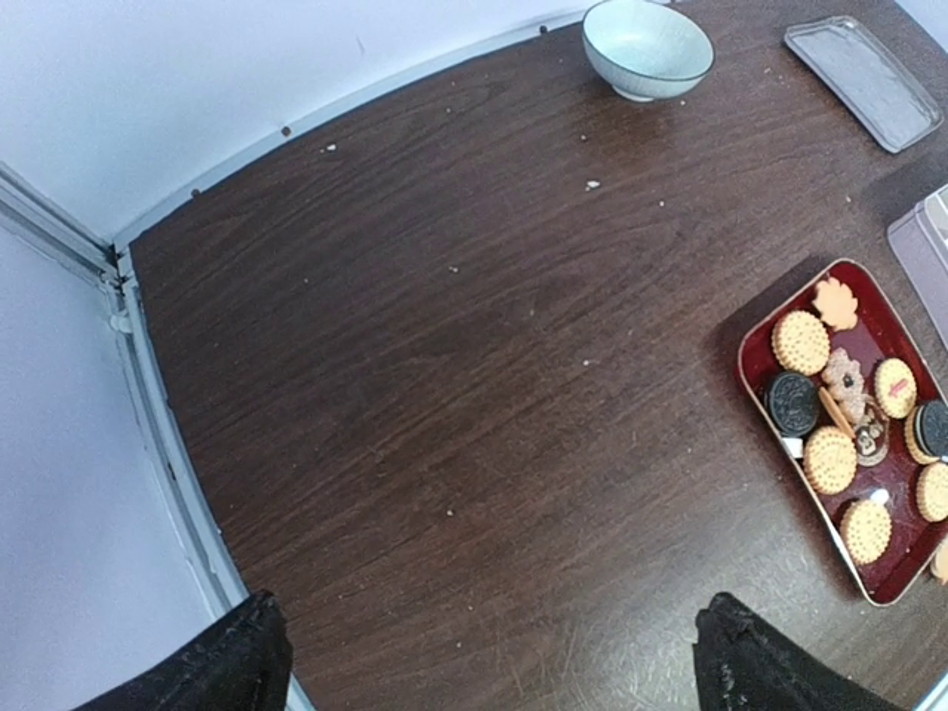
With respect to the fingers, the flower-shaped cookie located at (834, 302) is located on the right.
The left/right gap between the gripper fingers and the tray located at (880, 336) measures 318 mm right.
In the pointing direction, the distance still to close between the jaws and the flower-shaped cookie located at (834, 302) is 249 mm.
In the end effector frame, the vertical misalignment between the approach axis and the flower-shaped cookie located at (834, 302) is 4 mm up.
